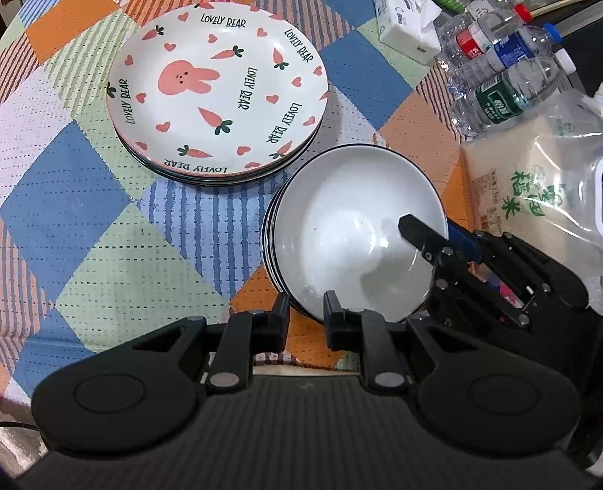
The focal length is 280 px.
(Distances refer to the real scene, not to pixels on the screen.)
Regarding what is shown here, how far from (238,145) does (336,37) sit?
23.5 cm

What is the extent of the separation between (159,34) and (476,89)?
1.346 feet

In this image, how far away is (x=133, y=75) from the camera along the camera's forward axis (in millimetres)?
186

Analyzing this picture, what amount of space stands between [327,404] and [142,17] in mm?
399

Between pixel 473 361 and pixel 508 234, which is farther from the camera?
pixel 508 234

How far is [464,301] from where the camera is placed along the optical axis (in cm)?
12.1

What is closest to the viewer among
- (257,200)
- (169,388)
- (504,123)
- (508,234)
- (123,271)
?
(169,388)

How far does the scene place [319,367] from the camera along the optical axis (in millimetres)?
249

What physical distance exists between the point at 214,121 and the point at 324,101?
3.86 inches

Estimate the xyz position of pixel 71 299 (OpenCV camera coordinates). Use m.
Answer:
(-0.202, 0.058, 0.176)

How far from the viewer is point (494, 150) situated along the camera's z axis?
0.296 m

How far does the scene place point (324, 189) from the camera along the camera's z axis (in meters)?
0.183

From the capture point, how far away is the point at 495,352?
0.062m

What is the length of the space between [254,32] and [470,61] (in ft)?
1.131

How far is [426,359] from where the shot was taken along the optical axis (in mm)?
69

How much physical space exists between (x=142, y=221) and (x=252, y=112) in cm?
13.6

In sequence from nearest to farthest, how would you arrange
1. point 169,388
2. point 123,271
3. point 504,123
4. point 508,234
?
point 169,388, point 508,234, point 123,271, point 504,123

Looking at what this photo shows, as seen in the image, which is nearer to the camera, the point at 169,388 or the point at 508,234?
the point at 169,388

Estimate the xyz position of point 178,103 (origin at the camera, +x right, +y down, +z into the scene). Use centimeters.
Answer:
(-11.1, -11.4, 21.0)

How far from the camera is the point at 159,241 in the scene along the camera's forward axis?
0.215 m

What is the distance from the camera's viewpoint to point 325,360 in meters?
0.251

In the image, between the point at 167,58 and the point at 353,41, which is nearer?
the point at 167,58

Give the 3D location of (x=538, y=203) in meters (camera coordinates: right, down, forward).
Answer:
(0.270, -0.033, 0.239)
